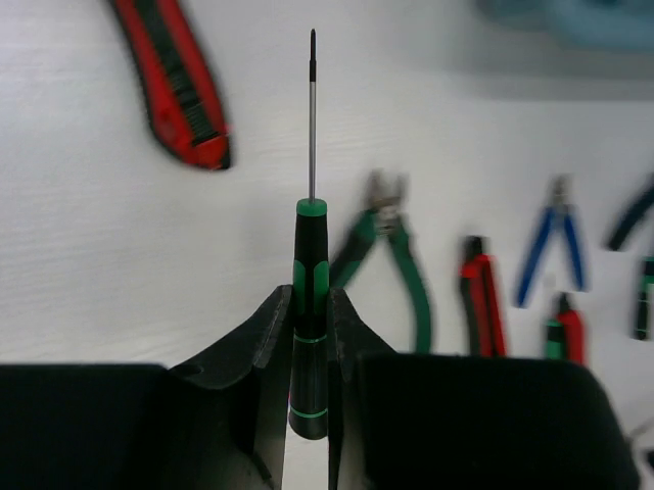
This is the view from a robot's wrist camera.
Of point (x=546, y=127) and point (x=280, y=351), the more distant from the viewpoint is point (x=546, y=127).
Of point (x=301, y=251) and point (x=232, y=294), the more distant from the viewpoint is point (x=232, y=294).
Of point (x=471, y=19) and point (x=123, y=98), the more distant from the viewpoint is point (x=471, y=19).
